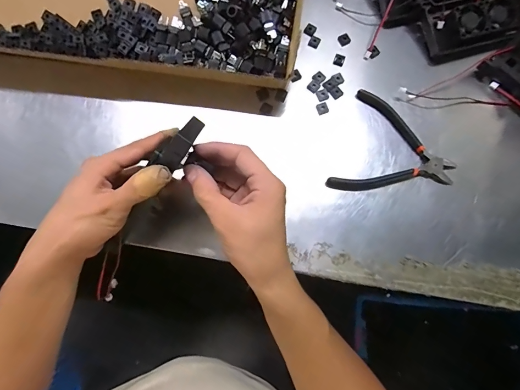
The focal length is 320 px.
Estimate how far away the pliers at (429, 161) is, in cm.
39.0
